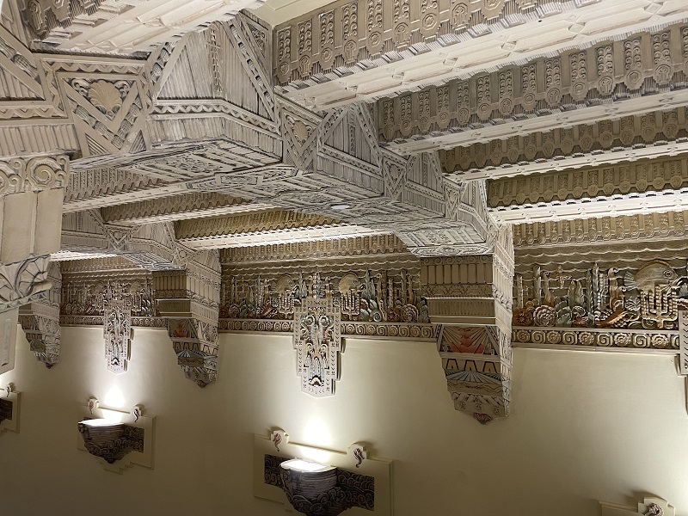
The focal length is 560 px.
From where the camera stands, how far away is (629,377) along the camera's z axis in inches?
135

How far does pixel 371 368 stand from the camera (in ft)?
14.7

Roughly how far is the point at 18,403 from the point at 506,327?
671 cm

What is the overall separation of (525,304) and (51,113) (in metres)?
3.24

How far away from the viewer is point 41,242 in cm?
124

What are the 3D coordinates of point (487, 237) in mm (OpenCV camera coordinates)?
(843, -119, 3277)

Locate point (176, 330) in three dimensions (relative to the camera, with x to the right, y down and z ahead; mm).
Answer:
(-1604, 697, 5340)

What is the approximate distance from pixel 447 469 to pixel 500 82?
299cm

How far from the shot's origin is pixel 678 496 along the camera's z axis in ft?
10.5

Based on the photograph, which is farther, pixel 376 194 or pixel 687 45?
pixel 376 194

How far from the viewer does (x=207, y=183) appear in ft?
6.60

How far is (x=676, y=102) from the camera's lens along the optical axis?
5.73 feet

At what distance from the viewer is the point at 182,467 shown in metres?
5.61

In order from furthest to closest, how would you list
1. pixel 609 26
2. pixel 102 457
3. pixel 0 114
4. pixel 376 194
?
pixel 102 457 > pixel 376 194 > pixel 609 26 > pixel 0 114

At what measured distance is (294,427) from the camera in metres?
4.90

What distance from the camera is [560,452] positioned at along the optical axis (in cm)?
361

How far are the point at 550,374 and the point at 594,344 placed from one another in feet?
1.17

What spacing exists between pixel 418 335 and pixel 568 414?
117cm

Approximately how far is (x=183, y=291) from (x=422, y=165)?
3.13 m

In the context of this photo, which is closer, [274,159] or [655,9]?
[655,9]

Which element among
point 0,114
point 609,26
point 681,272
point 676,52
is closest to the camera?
point 0,114

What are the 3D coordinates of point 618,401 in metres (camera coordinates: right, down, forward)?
(1.70, 0.89, 3.45)

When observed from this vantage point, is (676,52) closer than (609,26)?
No
